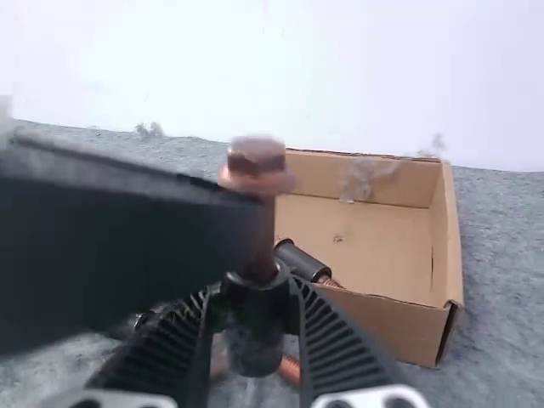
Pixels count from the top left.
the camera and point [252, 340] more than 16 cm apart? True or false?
False
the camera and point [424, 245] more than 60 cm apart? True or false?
False
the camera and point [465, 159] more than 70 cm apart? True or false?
False
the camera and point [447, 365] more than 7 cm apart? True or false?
True
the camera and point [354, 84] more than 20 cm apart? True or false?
True
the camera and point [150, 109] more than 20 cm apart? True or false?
True
